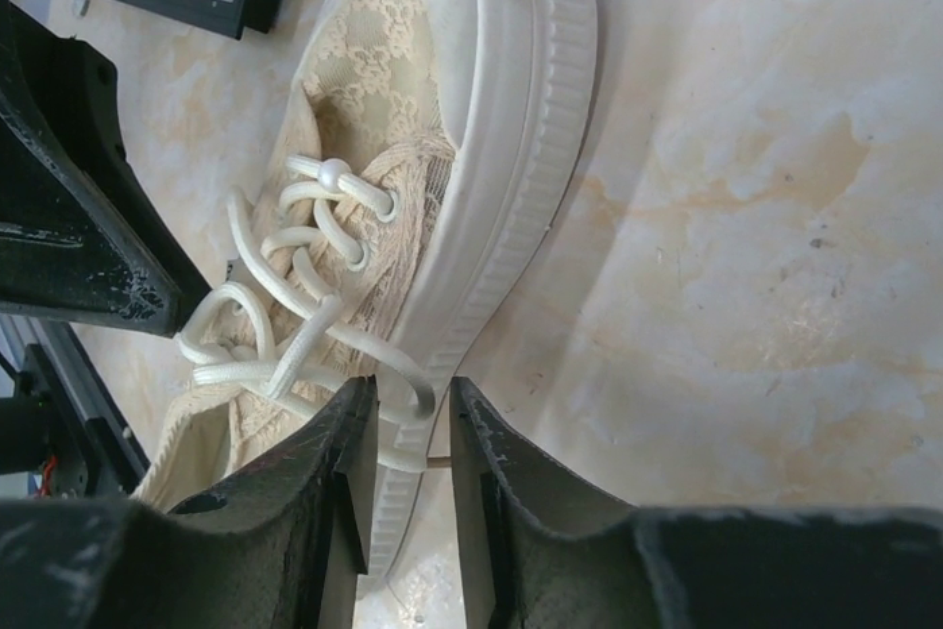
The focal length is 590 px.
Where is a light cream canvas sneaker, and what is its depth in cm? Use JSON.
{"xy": [394, 223], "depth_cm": 15.4}
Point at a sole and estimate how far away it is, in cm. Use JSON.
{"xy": [514, 176], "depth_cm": 15.7}
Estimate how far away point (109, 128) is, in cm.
21.9
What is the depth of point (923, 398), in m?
0.12
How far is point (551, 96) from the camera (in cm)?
15.3
